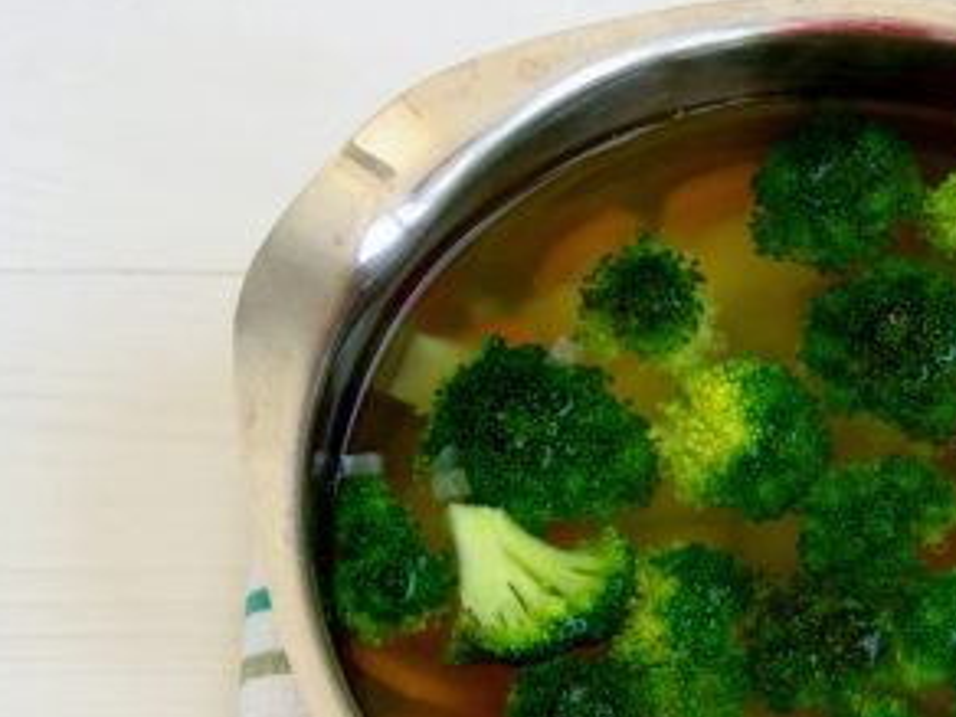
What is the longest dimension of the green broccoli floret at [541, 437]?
~0.042 m.
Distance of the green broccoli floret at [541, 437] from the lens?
~0.557 m.
